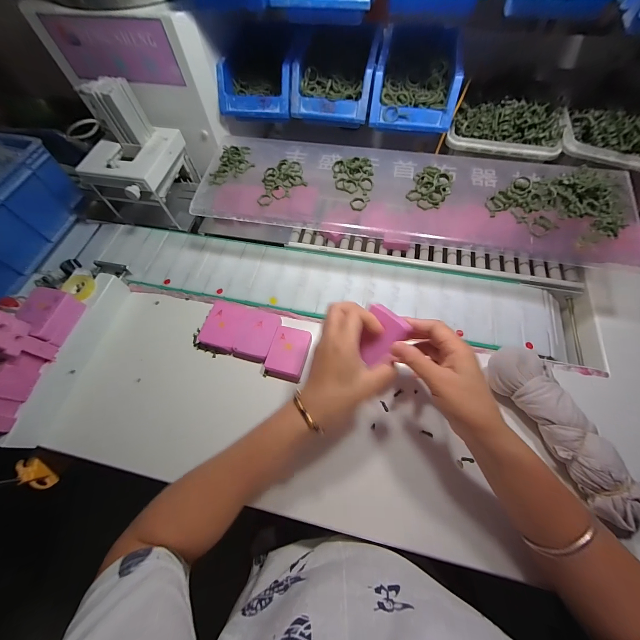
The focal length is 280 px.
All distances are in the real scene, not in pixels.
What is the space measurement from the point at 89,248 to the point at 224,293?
284 mm

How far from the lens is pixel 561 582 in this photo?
10.26 inches

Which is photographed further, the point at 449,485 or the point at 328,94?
the point at 328,94

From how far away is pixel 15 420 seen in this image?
349 mm

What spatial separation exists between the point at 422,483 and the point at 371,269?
0.31 m

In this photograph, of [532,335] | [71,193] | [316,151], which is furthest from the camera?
[71,193]

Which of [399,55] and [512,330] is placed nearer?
[512,330]

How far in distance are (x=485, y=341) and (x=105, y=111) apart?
2.178ft

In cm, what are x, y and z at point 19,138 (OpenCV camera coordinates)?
(-49.7, -30.0, 46.6)

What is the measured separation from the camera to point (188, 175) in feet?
1.93

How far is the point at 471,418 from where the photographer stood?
0.26 meters

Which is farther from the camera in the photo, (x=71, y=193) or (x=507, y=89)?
(x=71, y=193)

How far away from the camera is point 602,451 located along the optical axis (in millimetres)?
305

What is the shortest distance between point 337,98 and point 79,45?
397 mm

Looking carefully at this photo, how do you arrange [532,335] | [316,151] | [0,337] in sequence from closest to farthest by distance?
[0,337], [532,335], [316,151]

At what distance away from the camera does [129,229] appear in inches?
20.77

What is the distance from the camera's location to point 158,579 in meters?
0.22

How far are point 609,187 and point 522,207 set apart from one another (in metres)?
0.11

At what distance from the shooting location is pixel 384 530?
0.33 meters

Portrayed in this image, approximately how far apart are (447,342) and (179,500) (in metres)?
0.31

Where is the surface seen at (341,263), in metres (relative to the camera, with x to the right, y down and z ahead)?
(0.037, -0.095, 0.475)

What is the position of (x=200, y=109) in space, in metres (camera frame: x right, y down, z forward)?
(-0.201, -0.352, 0.472)

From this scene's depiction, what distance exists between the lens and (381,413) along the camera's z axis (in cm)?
37.8
